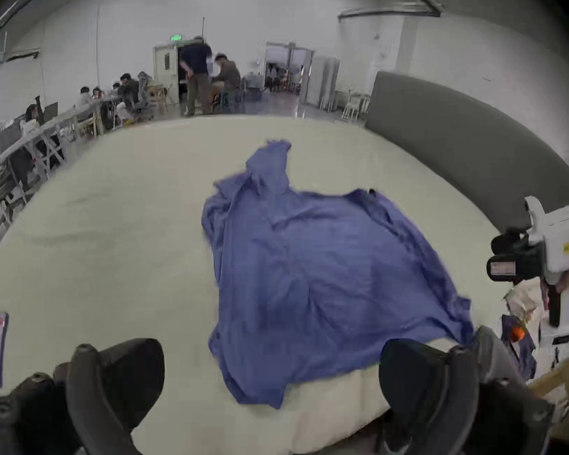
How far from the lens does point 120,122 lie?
2.974 meters

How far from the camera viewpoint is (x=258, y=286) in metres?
0.261

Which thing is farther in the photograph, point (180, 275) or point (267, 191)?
point (267, 191)

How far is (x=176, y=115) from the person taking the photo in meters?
3.681

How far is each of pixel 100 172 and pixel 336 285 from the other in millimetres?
815

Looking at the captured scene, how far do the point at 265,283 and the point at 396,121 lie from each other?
142.1 cm

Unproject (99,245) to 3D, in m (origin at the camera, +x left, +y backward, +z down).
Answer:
(0.353, -0.274, 0.026)

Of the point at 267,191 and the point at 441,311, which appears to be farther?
the point at 267,191

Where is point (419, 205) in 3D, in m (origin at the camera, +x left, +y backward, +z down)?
(-0.424, -0.543, -0.076)

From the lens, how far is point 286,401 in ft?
0.548

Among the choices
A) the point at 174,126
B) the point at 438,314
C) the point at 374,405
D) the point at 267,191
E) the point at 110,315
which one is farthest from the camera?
the point at 174,126

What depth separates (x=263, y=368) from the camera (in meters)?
0.183

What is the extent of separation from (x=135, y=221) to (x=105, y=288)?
16.2 centimetres

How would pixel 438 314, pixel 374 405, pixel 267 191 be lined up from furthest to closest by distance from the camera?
pixel 267 191 > pixel 438 314 > pixel 374 405

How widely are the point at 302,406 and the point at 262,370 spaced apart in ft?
0.212

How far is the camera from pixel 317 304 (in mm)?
257

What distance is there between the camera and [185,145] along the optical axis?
2.226ft

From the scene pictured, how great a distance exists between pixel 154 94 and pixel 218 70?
81.33 inches

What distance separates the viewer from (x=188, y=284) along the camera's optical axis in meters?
0.256

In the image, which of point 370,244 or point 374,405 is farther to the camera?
point 370,244

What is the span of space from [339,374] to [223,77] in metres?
4.338

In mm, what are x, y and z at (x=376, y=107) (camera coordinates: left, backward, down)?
(-706, -1254, -915)

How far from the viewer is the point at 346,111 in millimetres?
5431
